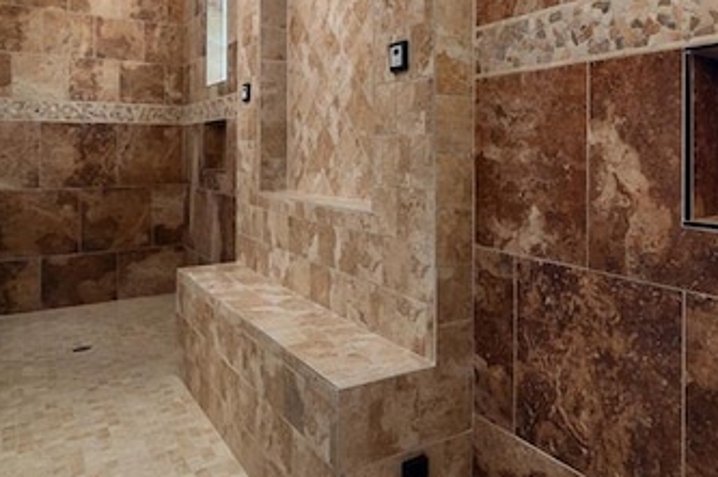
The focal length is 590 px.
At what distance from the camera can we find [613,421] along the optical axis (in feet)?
4.90

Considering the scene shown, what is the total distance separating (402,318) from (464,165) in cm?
58

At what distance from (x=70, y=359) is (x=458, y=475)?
2799 mm

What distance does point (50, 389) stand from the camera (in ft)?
11.4

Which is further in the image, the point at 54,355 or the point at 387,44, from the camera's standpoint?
the point at 54,355

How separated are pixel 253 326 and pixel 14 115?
3.53 meters

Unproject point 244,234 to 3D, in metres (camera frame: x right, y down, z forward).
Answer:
(-0.63, -0.05, 3.59)

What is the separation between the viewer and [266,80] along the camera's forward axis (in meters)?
3.40

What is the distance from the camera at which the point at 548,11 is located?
1541 mm

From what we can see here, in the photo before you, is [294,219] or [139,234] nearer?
[294,219]

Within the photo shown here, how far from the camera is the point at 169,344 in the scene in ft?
13.7

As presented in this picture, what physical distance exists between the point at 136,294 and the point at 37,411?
2.21 m

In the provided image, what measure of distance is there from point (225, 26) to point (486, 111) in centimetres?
327

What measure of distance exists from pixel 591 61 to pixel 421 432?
1.23 metres

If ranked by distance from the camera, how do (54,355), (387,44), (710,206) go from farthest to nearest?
(54,355)
(387,44)
(710,206)

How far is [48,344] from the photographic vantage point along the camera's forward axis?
4.26 meters

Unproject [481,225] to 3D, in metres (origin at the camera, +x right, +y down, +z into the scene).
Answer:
(0.41, -0.05, 1.90)

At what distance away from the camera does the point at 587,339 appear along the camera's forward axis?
1539 mm

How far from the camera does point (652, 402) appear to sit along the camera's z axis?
1.38 meters

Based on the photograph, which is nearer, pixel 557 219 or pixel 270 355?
pixel 557 219

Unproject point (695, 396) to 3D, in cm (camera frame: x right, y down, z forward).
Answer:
(76, 35, 128)

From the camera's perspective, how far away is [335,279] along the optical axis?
99.0 inches

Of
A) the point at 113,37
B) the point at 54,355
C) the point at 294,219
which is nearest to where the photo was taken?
the point at 294,219
